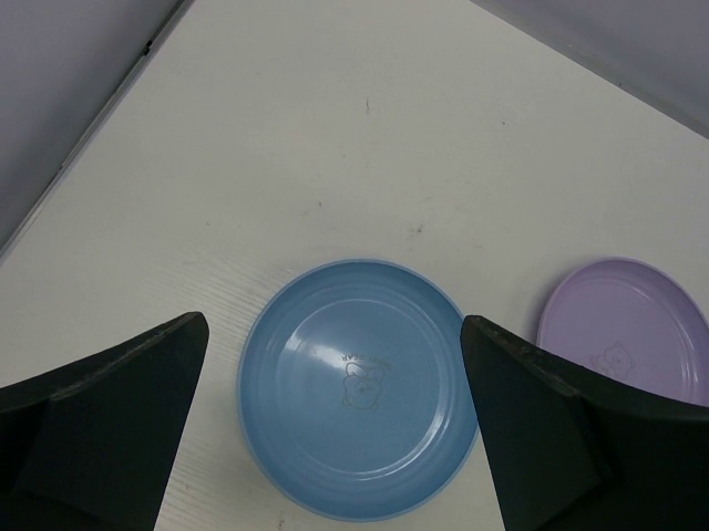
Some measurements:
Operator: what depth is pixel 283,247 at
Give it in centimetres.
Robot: Maybe 37.3cm.
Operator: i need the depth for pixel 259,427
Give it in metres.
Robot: Roughly 0.324m from the viewpoint.
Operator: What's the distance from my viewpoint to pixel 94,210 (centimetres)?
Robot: 34.9cm, roughly.
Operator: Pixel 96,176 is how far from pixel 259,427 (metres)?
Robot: 0.245m
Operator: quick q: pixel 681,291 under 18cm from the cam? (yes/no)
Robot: no
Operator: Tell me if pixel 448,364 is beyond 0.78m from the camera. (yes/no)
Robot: no
